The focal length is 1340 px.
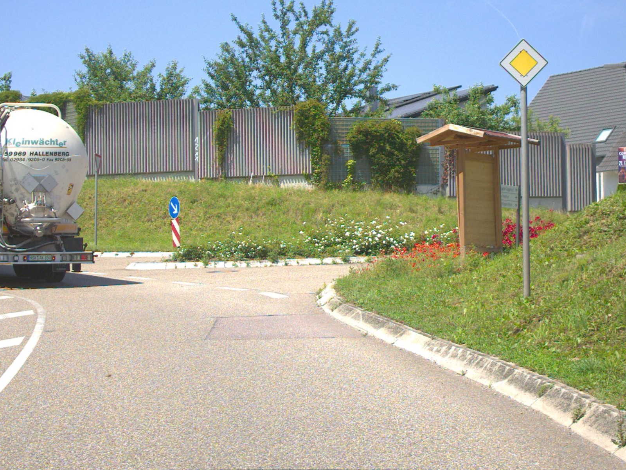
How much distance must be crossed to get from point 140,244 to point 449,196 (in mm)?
13039

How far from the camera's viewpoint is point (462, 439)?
28.9 ft

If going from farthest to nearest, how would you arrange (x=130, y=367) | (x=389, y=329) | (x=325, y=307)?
(x=325, y=307), (x=389, y=329), (x=130, y=367)

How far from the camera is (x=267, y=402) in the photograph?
10.6 meters

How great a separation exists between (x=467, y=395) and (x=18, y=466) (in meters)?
4.14

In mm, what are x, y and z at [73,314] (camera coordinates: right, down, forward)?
(-3500, 1157, 19589)

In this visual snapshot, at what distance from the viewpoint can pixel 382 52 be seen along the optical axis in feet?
187

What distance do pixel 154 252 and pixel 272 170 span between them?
1112cm

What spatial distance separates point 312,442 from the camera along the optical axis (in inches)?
344

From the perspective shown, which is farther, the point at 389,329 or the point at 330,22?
the point at 330,22

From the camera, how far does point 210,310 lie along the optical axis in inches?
783

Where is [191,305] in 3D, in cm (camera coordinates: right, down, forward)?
(-191, 109, 2102)

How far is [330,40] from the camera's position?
58.7m

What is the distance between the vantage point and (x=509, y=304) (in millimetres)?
16651

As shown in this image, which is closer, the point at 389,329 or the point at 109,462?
the point at 109,462

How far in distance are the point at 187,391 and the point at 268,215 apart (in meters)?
38.4

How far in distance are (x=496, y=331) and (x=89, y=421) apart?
5.79m

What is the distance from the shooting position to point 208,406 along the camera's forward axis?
10600mm

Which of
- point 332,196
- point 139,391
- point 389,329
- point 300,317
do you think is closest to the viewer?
point 139,391

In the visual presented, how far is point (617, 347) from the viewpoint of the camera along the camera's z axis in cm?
1161

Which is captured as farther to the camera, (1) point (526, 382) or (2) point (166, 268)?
(2) point (166, 268)

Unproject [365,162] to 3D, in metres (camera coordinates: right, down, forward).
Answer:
(2.04, -2.81, 52.24)

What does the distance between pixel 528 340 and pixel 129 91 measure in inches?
1942
